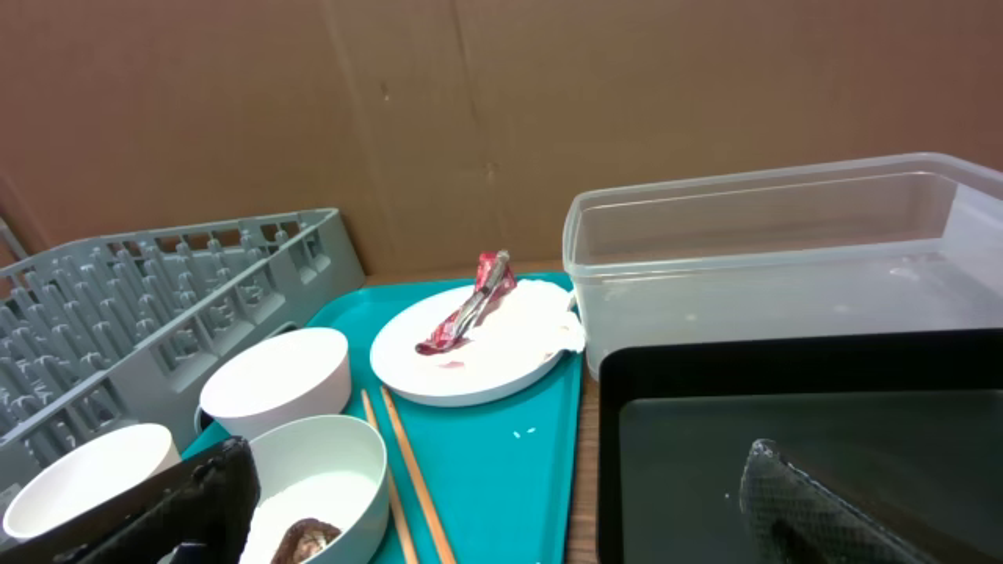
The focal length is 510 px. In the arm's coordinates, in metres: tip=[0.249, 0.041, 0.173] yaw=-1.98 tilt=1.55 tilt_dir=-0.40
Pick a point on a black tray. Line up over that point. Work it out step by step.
Black tray: pixel (883, 401)
Where the gripper would land: below the picture
Gap right in the picture ≈ 0.221 m
Gap up in the picture ≈ 0.193 m
Picture right, in the arm's axes = (cos(yaw), sin(yaw)) = (cos(-1.98), sin(-1.98)) = (-0.398, -0.917)
Picture up, in the arm's axes = (-sin(yaw), cos(yaw)) = (0.917, -0.398)
Move = gap right × picture right + gap up × picture up = 0.221 × (-0.398, -0.917) + 0.193 × (0.917, -0.398) = (0.089, -0.279) m
Goal = tip + move = (0.249, 0.041) + (0.089, -0.279) = (0.338, -0.238) m
Distance to move = √(0.089² + (-0.279)²) = 0.293 m
Lined up before moving (within 0.02 m)? 0.293 ≥ 0.02, so no
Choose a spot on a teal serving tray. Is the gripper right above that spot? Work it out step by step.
Teal serving tray: pixel (492, 447)
Where the gripper would land: below the picture
Gap right in the picture ≈ -0.038 m
Gap up in the picture ≈ 0.203 m
Picture right, in the arm's axes = (cos(yaw), sin(yaw)) = (cos(-1.98), sin(-1.98)) = (-0.398, -0.917)
Picture up, in the arm's axes = (-sin(yaw), cos(yaw)) = (0.917, -0.398)
Move = gap right × picture right + gap up × picture up = -0.038 × (-0.398, -0.917) + 0.203 × (0.917, -0.398) = (0.201, -0.046) m
Goal = tip + move = (0.249, 0.041) + (0.201, -0.046) = (0.450, -0.005) m
Distance to move = √(0.201² + (-0.046)²) = 0.206 m
Lined up (within 0.02 m)? 0.206 ≥ 0.02, so no
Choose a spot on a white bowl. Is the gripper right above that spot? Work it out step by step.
White bowl: pixel (279, 384)
Where the gripper would land: below the picture
Gap right in the picture ≈ -0.228 m
Gap up in the picture ≈ 0.291 m
Picture right, in the arm's axes = (cos(yaw), sin(yaw)) = (cos(-1.98), sin(-1.98)) = (-0.398, -0.917)
Picture up, in the arm's axes = (-sin(yaw), cos(yaw)) = (0.917, -0.398)
Move = gap right × picture right + gap up × picture up = -0.228 × (-0.398, -0.917) + 0.291 × (0.917, -0.398) = (0.358, 0.093) m
Goal = tip + move = (0.249, 0.041) + (0.358, 0.093) = (0.607, 0.134) m
Distance to move = √(0.358² + 0.093²) = 0.370 m
Lined up (within 0.02 m)? 0.370 ≥ 0.02, so no
